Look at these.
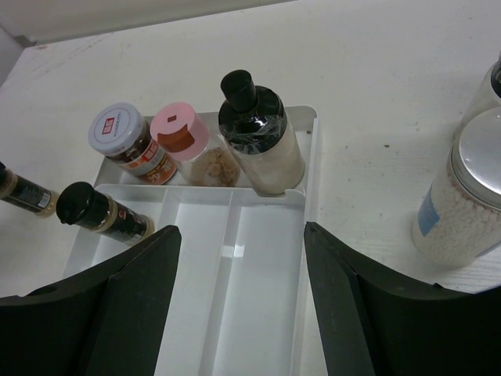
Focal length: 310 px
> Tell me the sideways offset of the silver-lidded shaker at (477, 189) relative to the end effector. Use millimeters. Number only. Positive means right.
120
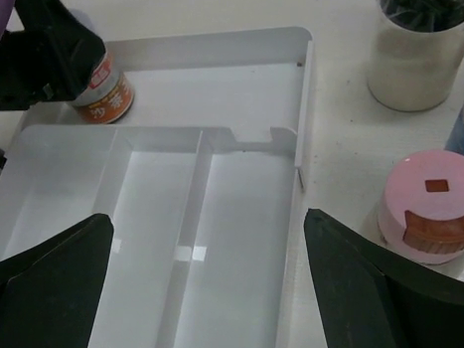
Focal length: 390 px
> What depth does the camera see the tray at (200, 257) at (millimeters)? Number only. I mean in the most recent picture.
303
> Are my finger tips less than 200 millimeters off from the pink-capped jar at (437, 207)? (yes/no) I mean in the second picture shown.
Yes.
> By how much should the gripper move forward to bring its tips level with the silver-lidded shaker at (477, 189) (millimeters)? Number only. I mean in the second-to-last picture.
18
